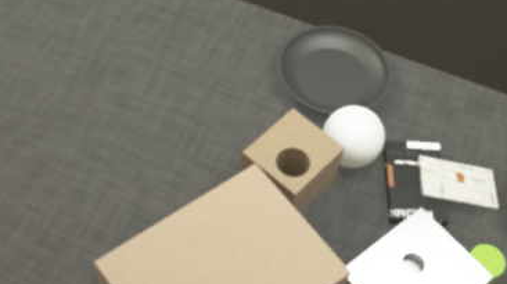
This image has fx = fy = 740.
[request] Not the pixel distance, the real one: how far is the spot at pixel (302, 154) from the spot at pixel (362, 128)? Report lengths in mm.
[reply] ~71 millimeters.
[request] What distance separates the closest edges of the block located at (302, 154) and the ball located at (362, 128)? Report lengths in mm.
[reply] ~5 millimeters.
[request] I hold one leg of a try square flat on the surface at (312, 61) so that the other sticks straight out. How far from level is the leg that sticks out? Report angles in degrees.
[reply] ~90°.
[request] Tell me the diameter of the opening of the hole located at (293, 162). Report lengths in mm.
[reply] ~35 millimeters.
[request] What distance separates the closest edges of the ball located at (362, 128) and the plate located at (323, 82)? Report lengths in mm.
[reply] ~11 millimeters.
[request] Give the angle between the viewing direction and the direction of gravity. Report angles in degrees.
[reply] ~35°.
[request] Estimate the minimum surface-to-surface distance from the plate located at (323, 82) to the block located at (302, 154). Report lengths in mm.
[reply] ~45 millimeters.
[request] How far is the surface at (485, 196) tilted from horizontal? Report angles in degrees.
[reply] ~13°.
